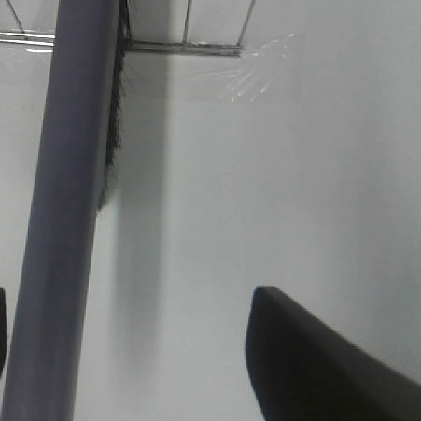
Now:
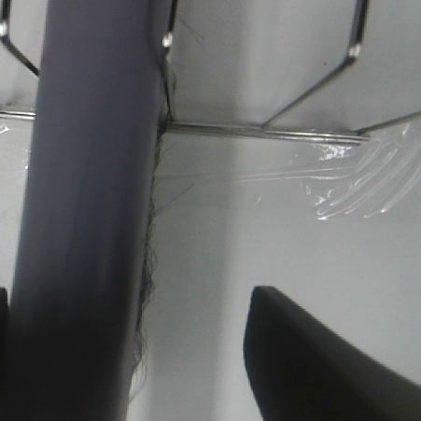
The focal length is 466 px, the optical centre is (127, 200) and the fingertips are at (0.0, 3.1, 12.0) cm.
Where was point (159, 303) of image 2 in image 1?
[124, 161]
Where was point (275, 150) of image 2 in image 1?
[192, 60]
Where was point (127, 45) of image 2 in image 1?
out of view
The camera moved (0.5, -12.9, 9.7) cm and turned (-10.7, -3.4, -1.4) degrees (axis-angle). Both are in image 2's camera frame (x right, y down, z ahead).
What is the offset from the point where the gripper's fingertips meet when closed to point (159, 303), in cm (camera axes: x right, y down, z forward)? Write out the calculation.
Same point in image 1: (124, 161)
Lens distortion: small
Without the rotation = (124, 161) rotated by (10.7, 3.4, 1.4) degrees = (154, 71)
Parallax in y = 71 - 303 = -232 px
Pixels from centre = 71 - 200 = -129 px
Depth = (focal length * move down - pixels from centre * move ahead) / parallax = (466 * (-12.9) - (-129) * 9.7) / (-232) = (-6011.4 - (-1251.3)) / (-232) = -4760.1 / (-232) = 20.5 cm
Right of the camera = (x - centre x) * depth / focal length = (159 - 127) * 20.5 / 466 = 1.4 cm
Down from the camera = (y - centre y) * depth / focal length = (303 - 200) * 20.5 / 466 = 4.5 cm
From the fingertips = (right, down, depth) - fingertips = (1.4, 4.5, 20.5) - (0.0, 3.1, 12.0) = (1.4, 1.4, 8.5) cm
If I closed now, would that point be between the fingertips? no
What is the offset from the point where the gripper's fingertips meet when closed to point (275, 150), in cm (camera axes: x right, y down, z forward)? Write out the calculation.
Same point in image 1: (192, 60)
Lens distortion: small
Without the rotation = (192, 60) rotated by (10.7, 3.4, 1.4) degrees = (232, -42)
Parallax in y = -42 - 150 = -192 px
Pixels from centre = -42 - 200 = -242 px
Depth = (focal length * move down - pixels from centre * move ahead) / parallax = (466 * (-12.9) - (-242) * 9.7) / (-192) = (-6011.4 - (-2347.4)) / (-192) = -3664 / (-192) = 19.1 cm
Right of the camera = (x - centre x) * depth / focal length = (275 - 127) * 19.1 / 466 = 6.1 cm
Down from the camera = (y - centre y) * depth / focal length = (150 - 200) * 19.1 / 466 = -2.0 cm
From the fingertips = (right, down, depth) - fingertips = (6.1, -2.0, 19.1) - (0.0, 3.1, 12.0) = (6.1, -5.1, 7.1) cm
If I closed now, would that point be between the fingertips? no
